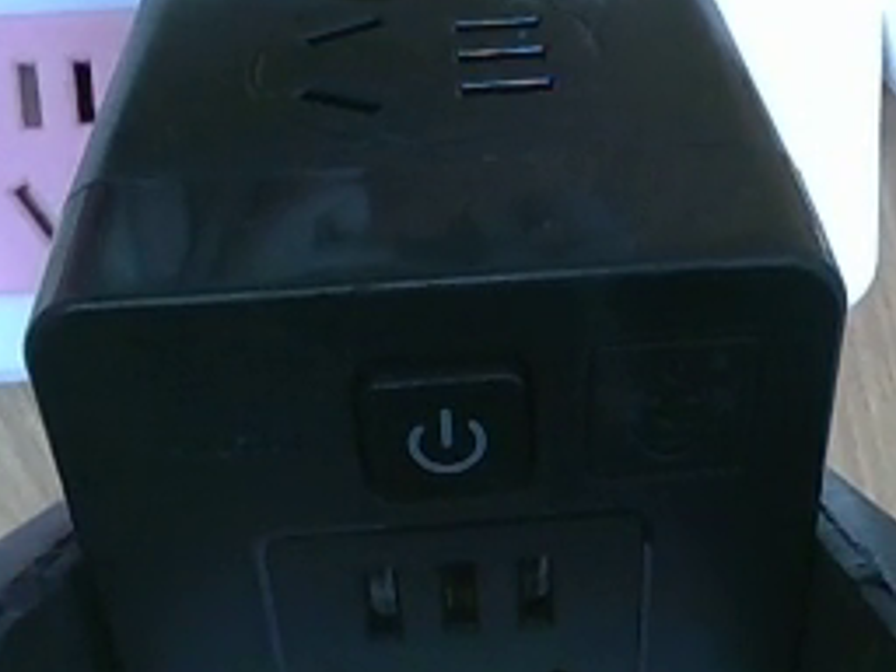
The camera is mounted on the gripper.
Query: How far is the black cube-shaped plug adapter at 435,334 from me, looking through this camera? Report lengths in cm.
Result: Roughly 9.9 cm
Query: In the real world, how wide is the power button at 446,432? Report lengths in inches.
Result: Roughly 0.5 in
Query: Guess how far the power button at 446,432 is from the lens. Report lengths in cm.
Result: Roughly 10.4 cm
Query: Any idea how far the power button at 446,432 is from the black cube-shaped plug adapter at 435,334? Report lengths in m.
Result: Roughly 0.009 m
